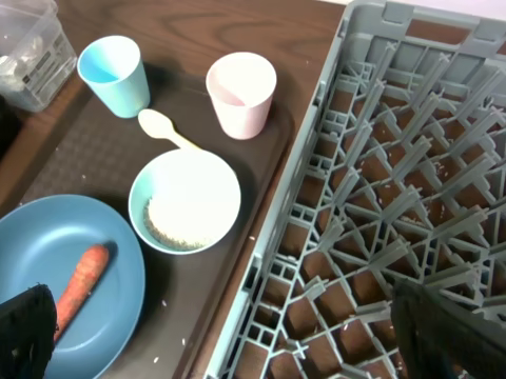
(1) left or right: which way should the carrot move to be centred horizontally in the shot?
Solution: right
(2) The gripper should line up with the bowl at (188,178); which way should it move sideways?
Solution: left
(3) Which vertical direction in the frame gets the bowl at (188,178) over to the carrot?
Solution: down
